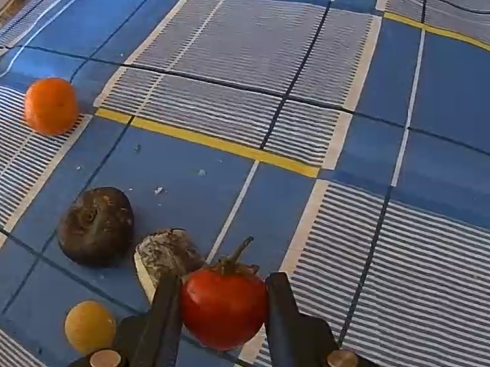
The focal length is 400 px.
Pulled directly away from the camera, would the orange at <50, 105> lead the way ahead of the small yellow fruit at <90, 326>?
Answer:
Yes
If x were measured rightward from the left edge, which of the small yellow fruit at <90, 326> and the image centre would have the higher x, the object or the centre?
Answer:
The centre
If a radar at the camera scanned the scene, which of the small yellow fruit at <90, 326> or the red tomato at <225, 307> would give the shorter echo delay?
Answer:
The red tomato
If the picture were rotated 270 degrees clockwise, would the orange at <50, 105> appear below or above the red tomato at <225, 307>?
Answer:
Below
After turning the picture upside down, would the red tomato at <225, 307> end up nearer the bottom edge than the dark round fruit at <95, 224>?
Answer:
No
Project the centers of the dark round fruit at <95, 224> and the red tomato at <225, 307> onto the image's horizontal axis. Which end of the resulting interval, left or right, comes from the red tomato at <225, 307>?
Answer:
Right
